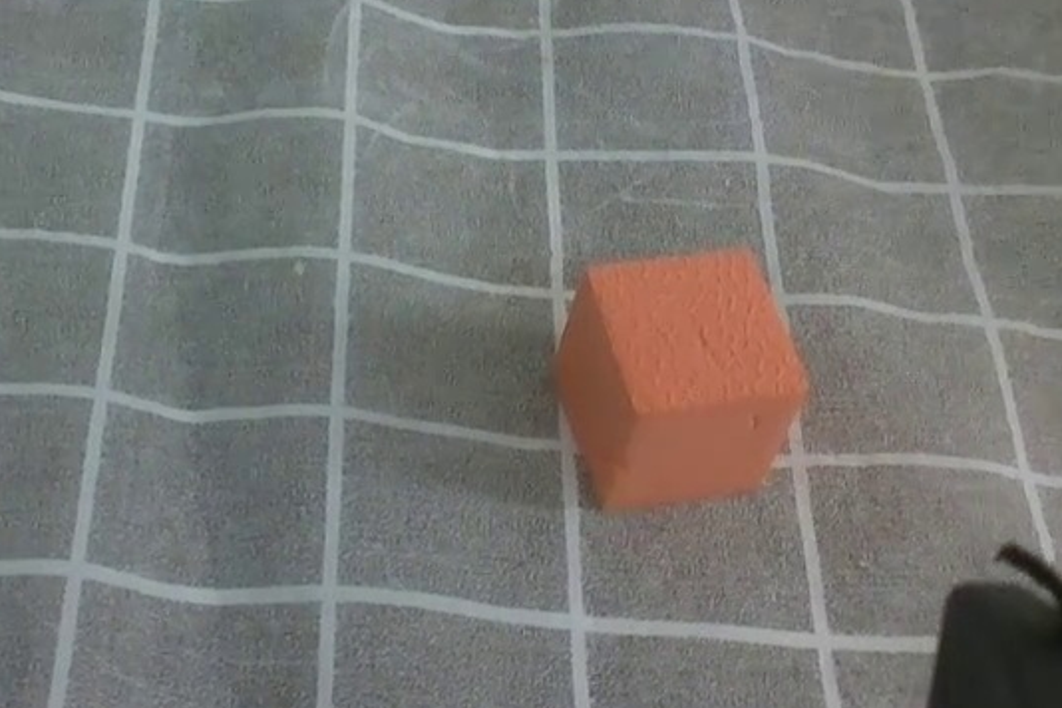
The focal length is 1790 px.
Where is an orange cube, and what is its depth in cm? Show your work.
Location: (677, 354)
Endpoints: (665, 259), (697, 500)
Span in pixels = √((697 - 665)² + (500 - 259)²) = 243 px
Physical span ≈ 4.9 cm
Depth = focal length × physical span / span in pixels = 1790 × 4.9 / 243 = 36.1 cm
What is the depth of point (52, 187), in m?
0.39
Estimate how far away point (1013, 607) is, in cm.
10.9
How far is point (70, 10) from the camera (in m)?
0.42
